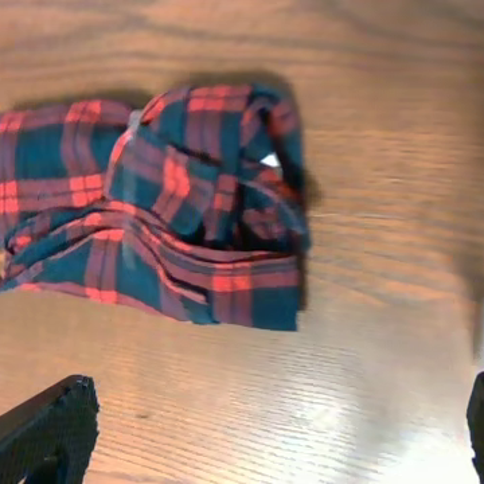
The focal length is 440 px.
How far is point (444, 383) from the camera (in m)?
0.34
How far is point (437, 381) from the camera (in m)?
0.34
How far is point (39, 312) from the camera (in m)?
0.45
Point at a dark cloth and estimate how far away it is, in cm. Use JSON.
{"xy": [143, 217], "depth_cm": 35.6}
